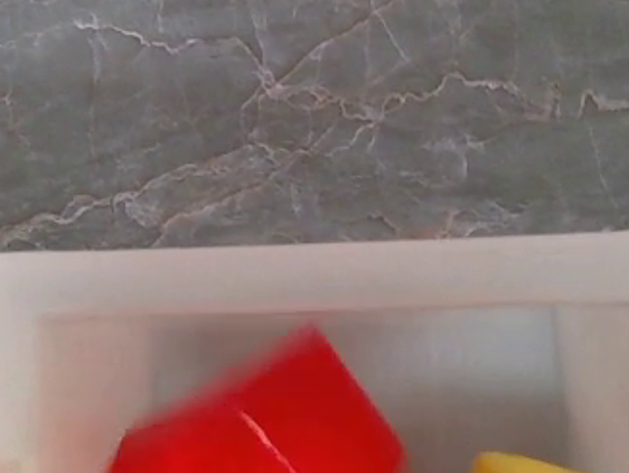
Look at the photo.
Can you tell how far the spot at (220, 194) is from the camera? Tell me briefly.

19.7 cm, roughly.

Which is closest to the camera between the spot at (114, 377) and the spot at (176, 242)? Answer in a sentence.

The spot at (114, 377) sits closer.

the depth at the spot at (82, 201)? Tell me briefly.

19.7 cm.

